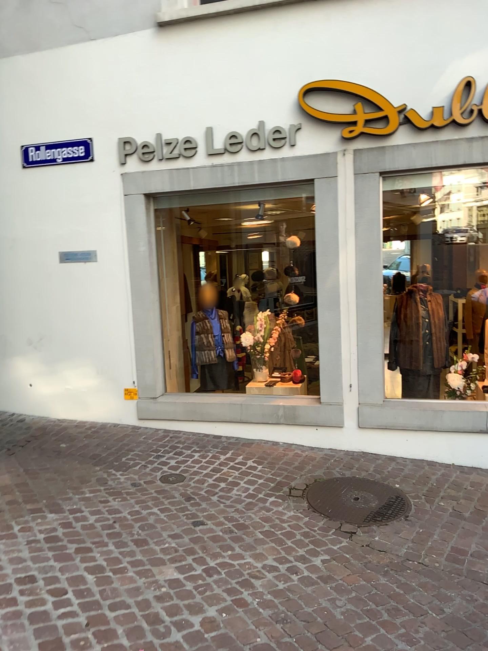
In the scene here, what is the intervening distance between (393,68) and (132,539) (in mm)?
3839

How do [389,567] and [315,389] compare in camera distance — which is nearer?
[389,567]

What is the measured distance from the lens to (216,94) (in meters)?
4.61

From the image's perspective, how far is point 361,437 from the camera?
4.60 meters

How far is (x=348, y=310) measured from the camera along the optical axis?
4.49m

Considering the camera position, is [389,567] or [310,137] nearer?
[389,567]

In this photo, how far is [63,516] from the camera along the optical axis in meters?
3.23

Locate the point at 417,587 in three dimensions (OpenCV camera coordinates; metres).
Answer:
(0.86, 1.32, 2.71)

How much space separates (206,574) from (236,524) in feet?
2.03

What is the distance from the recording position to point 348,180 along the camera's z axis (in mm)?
4395

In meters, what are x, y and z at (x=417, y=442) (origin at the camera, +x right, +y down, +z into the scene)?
(1.42, 0.98, 4.46)

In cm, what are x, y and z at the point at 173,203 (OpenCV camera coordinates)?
(-67, -111, 500)

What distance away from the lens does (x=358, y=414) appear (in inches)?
180

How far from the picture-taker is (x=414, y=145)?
13.9 ft

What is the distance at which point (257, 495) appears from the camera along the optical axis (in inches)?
147

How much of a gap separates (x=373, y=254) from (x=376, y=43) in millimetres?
1637

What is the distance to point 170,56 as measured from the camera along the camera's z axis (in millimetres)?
4676

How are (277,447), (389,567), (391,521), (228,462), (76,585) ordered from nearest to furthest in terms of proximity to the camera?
(76,585), (389,567), (391,521), (228,462), (277,447)

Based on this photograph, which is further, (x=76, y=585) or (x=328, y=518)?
(x=328, y=518)

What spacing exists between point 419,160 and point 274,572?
3200mm

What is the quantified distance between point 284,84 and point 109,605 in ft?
12.9

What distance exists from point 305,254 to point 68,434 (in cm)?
269

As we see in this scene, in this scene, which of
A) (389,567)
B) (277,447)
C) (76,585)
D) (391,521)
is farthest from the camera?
(277,447)
